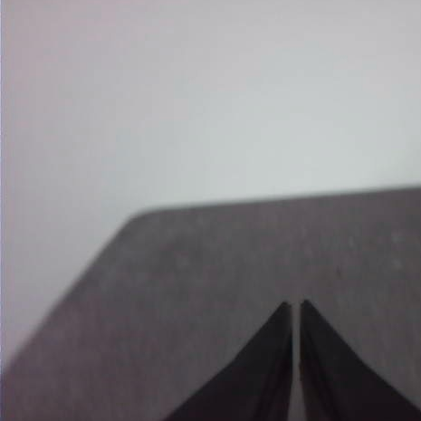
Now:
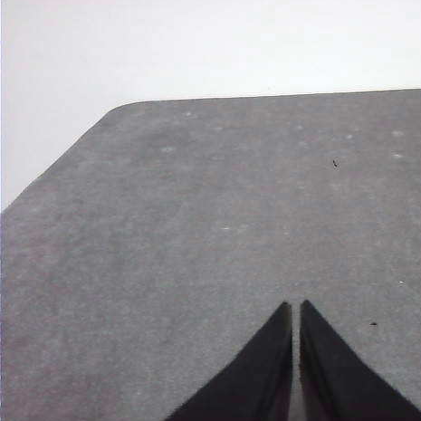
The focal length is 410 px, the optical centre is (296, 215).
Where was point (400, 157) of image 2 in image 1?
[400, 264]
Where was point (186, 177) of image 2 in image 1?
[201, 293]
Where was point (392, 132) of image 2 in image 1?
[391, 237]
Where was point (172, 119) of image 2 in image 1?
[186, 228]
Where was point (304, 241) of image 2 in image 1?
hidden
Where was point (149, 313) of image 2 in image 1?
out of view
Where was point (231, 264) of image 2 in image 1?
hidden
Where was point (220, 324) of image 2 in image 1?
out of view
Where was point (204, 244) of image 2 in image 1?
hidden
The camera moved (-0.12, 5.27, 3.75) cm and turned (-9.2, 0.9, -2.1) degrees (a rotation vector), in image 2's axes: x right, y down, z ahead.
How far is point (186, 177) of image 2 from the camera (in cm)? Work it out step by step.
Match in image 1: (201, 293)
Lens distortion: small
Without the rotation = (201, 293) rotated by (9.2, -0.9, 2.1) degrees = (194, 223)
Disparity in y = 223 - 177 = 46 px
Pixels from centre = 223 - 215 = 8 px
Depth = (focal length * move down - pixels from centre * move ahead) / disparity = (410 * 5.27 - 8 * 3.75) / 46 = (2160.7 - 30) / 46 = 2130.7 / 46 = 46.3 cm
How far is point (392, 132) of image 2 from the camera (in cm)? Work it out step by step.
Match in image 1: (391, 237)
Lens distortion: small
Without the rotation = (391, 237) rotated by (9.2, -0.9, 2.1) degrees = (385, 174)
Disparity in y = 174 - 132 = 42 px
Pixels from centre = 174 - 215 = -41 px
Depth = (focal length * move down - pixels from centre * move ahead) / disparity = (410 * 5.27 - (-41) * 3.75) / 42 = (2160.7 - (-153.75)) / 42 = 2314.45 / 42 = 55.1 cm
